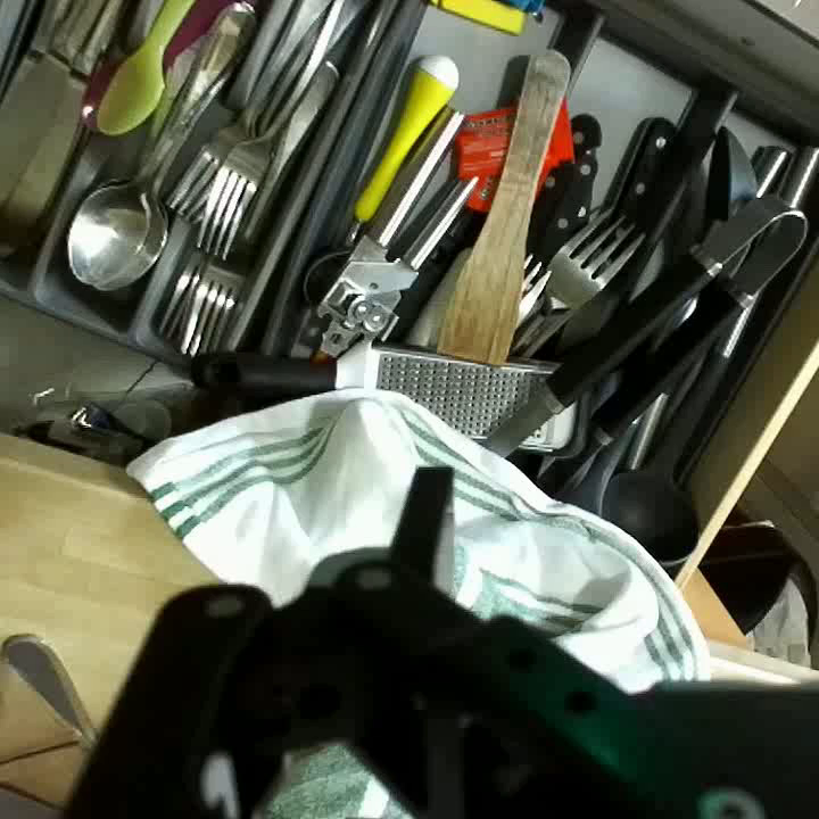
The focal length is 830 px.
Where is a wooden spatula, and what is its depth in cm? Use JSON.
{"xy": [481, 316], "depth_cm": 57.5}
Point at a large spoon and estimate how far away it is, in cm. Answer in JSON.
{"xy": [117, 229], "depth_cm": 51.9}
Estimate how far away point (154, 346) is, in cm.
55.2
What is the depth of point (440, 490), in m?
0.145
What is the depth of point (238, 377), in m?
0.540
